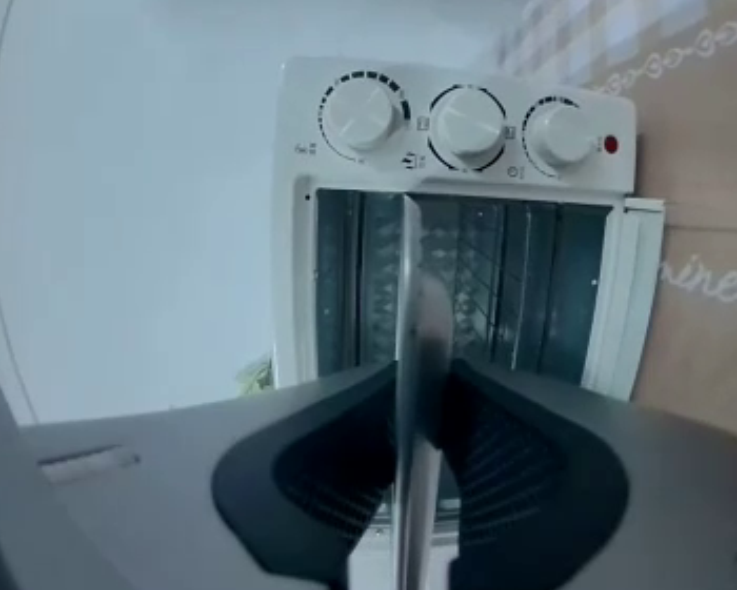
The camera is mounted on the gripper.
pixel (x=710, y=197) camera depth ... 0.117 m.
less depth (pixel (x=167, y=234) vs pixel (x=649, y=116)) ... Pixel (x=649, y=116).
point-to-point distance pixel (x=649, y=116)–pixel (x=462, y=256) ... 0.299 m.
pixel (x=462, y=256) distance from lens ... 0.432 m.
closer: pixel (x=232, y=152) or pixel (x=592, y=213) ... Pixel (x=592, y=213).
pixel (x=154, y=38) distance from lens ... 0.469 m.
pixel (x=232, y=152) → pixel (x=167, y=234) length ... 0.219 m.
